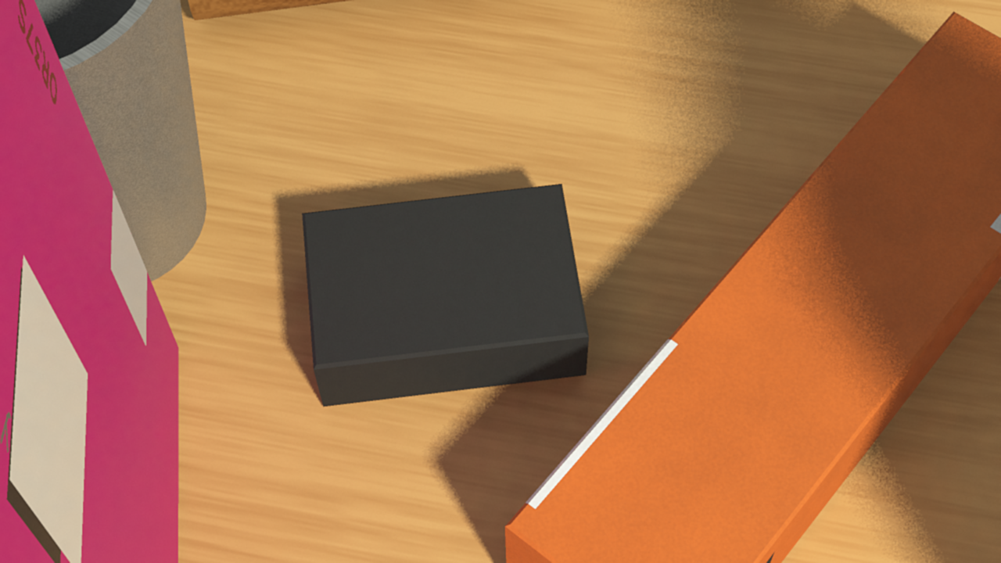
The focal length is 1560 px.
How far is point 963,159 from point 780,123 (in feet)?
0.208

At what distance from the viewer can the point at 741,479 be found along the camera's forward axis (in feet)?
1.063

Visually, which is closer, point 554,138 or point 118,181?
point 118,181

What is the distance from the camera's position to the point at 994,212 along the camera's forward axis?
0.356 meters

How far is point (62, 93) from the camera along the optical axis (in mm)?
286

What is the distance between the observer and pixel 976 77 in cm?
37.5

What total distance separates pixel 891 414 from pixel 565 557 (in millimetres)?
95

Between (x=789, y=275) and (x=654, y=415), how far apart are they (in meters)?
0.047

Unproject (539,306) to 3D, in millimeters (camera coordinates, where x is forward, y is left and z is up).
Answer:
(364, -9, -6)

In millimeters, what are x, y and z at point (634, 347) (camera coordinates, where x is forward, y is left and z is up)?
(382, -33, -16)

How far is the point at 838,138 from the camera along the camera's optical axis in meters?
0.413

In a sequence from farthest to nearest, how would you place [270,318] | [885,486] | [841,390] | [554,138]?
[554,138] → [270,318] → [885,486] → [841,390]

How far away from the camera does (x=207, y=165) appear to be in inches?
16.19

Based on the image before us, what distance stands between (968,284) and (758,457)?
0.212 feet

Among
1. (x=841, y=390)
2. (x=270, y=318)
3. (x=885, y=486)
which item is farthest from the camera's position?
(x=270, y=318)

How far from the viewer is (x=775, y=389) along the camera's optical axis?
1.096 ft

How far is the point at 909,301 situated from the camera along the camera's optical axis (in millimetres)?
344

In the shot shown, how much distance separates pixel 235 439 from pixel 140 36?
0.104 m

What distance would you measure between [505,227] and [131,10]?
0.348ft

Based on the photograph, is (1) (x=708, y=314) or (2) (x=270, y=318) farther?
(2) (x=270, y=318)

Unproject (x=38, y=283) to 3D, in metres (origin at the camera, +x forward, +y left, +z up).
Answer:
(0.256, 0.076, 0.000)

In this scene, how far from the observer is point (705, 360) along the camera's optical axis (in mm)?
338

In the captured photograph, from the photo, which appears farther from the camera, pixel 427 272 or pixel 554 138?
pixel 554 138
